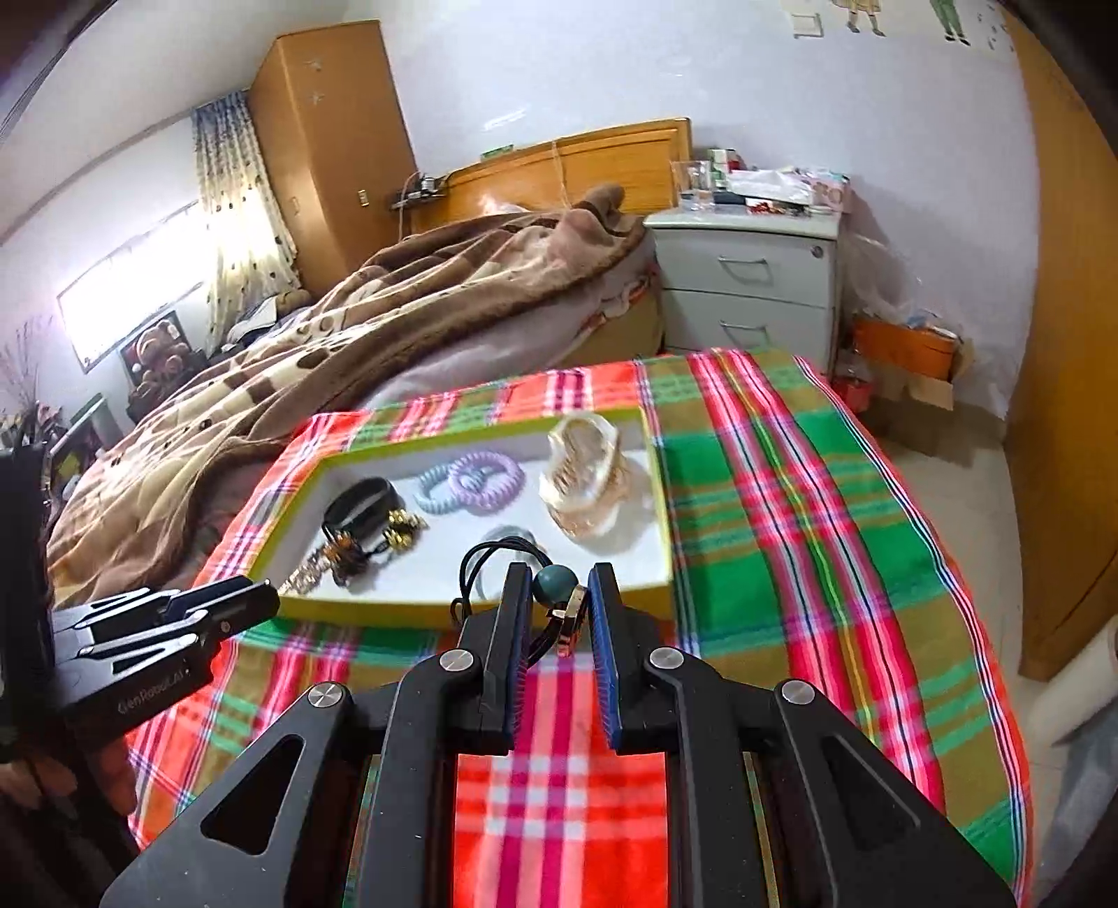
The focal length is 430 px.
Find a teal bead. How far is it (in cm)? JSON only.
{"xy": [553, 584], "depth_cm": 11.6}
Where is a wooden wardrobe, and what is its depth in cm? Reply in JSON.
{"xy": [320, 140], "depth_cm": 130.7}
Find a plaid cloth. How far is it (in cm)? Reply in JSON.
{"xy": [812, 568], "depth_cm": 19.7}
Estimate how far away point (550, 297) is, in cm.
68.7
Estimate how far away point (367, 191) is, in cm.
158.8
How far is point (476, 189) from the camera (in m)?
1.480
